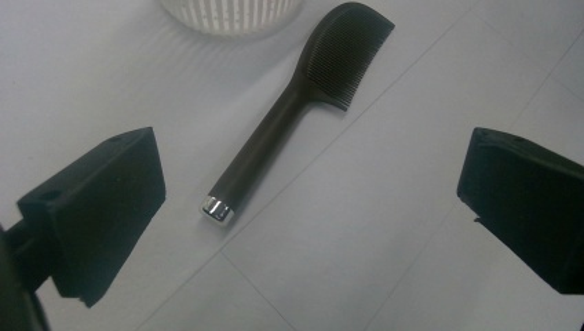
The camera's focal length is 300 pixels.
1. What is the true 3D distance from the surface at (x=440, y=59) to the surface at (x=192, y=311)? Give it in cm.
26.2 cm
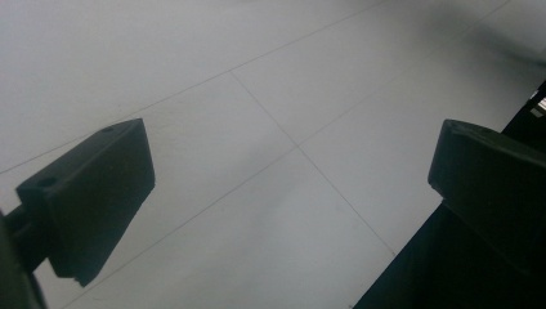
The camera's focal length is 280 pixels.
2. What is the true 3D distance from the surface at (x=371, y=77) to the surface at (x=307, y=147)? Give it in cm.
11.4 cm
